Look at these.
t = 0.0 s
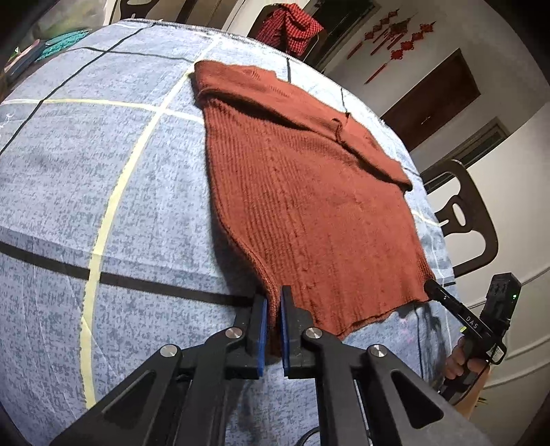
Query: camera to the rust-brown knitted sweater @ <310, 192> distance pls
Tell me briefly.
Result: 19.0 cm.
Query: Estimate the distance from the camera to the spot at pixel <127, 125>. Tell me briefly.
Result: About 12.9 cm from the camera.
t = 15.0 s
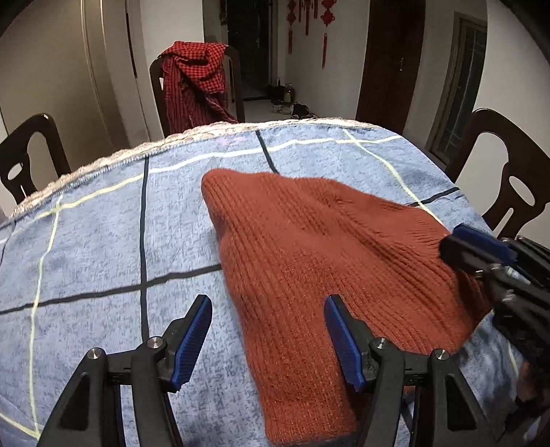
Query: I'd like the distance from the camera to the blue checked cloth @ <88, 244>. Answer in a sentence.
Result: I'd estimate 18.5 cm.
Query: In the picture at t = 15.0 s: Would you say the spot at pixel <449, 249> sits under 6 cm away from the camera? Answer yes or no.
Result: No
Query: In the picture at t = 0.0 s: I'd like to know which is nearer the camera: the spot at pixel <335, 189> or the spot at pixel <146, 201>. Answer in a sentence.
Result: The spot at pixel <146, 201> is nearer the lens.
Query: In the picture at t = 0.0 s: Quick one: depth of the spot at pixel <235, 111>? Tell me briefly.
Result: Looks like 18.7 cm.
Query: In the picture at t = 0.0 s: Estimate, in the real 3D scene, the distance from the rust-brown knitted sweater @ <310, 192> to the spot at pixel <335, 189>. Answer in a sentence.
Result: That's roughly 4.0 cm.
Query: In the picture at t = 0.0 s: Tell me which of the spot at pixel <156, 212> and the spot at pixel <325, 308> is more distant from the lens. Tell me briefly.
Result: Probably the spot at pixel <325, 308>.
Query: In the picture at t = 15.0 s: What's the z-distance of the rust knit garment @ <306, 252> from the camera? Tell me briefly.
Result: Approximately 13.9 cm.
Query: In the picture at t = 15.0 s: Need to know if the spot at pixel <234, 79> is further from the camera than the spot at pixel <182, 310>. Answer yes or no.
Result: Yes
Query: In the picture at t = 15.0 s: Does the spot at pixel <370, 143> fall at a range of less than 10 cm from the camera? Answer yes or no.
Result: No
